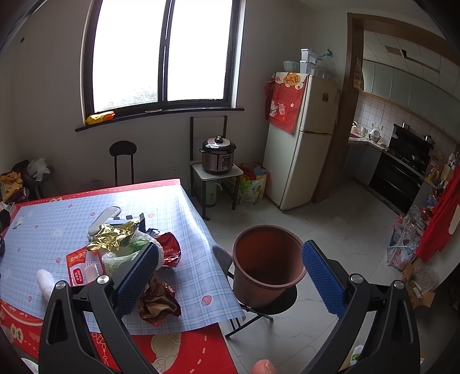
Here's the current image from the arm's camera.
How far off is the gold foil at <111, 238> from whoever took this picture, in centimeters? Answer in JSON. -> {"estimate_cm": 36.9}
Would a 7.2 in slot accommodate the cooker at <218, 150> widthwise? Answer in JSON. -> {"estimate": false}
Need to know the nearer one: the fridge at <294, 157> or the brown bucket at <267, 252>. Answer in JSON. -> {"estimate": "brown bucket"}
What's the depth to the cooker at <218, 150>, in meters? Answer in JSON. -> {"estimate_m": 1.358}
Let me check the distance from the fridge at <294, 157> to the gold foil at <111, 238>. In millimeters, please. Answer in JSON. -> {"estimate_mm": 1502}
